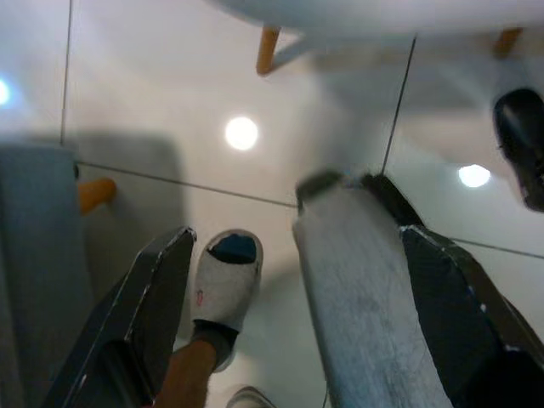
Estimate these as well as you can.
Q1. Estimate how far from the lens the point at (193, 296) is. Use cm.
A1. The camera is 66.7 centimeters from the point at (193, 296).

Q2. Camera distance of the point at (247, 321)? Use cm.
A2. About 68.5 centimeters from the camera.

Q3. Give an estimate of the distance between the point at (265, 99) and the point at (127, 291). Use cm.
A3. The distance is about 59.8 centimeters.

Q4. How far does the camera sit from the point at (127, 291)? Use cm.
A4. 7.5 centimeters or so.

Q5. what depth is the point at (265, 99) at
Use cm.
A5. I'd say 63.5 centimeters.

